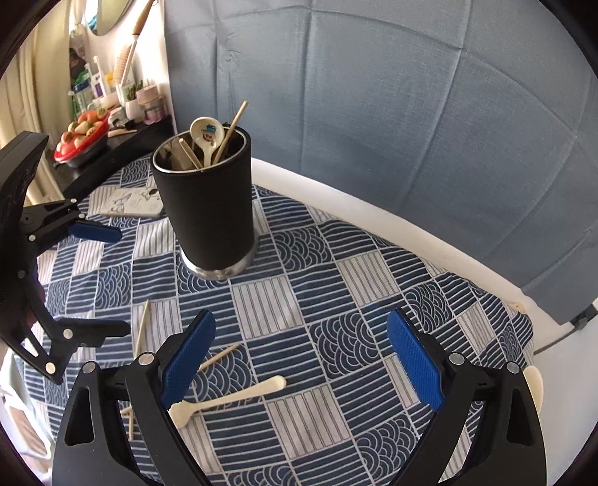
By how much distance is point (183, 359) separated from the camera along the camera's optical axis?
2.93 inches

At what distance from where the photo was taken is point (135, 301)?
0.25 metres

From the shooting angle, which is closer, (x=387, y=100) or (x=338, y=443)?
(x=338, y=443)

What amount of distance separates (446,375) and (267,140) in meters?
0.44

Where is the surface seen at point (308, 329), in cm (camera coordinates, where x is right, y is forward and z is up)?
(1.2, 26.0, -9.5)

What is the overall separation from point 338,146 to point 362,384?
1.118ft

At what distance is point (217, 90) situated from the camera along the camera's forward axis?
35.7cm

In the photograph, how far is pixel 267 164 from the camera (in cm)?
44.3

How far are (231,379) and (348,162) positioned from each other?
353mm

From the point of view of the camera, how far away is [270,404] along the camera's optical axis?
20.2 cm

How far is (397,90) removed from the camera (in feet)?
0.75

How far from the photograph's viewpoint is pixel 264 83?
30.9 centimetres

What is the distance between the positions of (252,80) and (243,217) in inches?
10.39

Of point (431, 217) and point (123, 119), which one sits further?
point (123, 119)

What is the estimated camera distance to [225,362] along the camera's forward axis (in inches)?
8.85

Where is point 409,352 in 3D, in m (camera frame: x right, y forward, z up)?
(0.048, 0.084, -0.045)

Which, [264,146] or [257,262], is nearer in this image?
[257,262]

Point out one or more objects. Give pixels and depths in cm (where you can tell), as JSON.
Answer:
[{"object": "black utensil holder", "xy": [209, 202], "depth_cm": 19.7}, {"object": "phone", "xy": [130, 202], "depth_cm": 34.3}, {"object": "red fruit bowl", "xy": [80, 140]}, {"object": "white spoon", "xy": [228, 400], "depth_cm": 19.4}]
